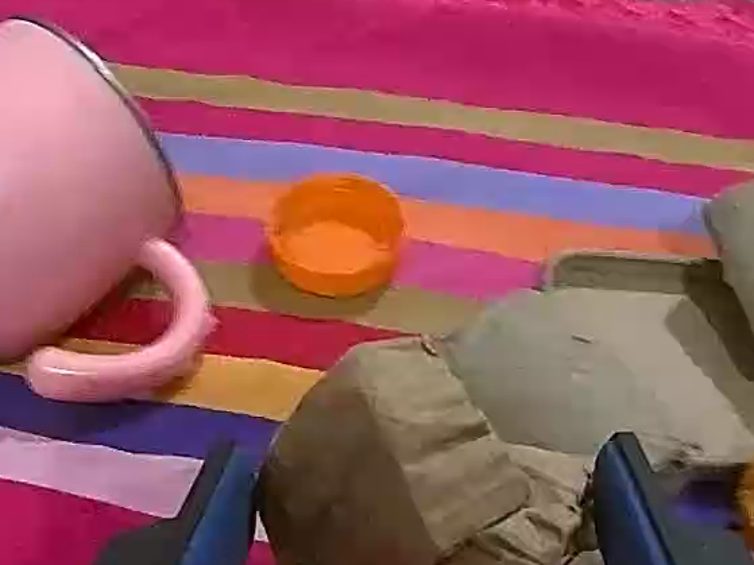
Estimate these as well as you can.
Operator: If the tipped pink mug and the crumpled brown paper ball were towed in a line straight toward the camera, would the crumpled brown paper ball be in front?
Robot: yes
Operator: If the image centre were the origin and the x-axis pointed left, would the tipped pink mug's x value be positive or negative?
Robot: positive
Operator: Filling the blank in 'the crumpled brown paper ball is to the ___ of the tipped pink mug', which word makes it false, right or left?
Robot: left
